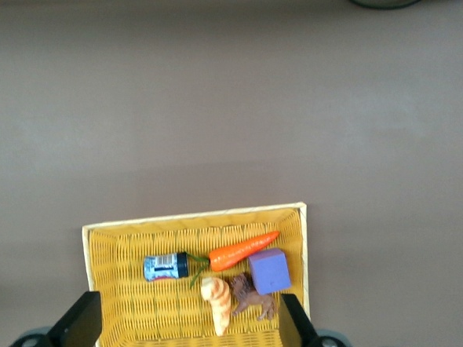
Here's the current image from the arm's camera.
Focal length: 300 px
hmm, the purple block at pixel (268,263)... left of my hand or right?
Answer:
Right
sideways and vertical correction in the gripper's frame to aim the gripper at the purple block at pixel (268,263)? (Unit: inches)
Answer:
Right 4.3 in, then down 4.4 in
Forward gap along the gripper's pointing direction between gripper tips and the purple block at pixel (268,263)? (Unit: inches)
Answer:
14.0 in
